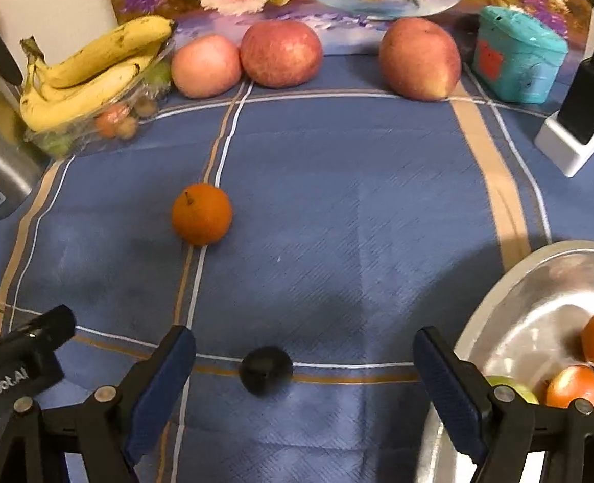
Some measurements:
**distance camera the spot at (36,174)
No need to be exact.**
28 cm

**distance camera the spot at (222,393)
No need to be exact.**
15 cm

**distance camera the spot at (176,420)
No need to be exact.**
15 cm

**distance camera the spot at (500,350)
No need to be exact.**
14 cm

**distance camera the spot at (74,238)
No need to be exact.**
22 cm

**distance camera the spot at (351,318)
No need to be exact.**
16 cm

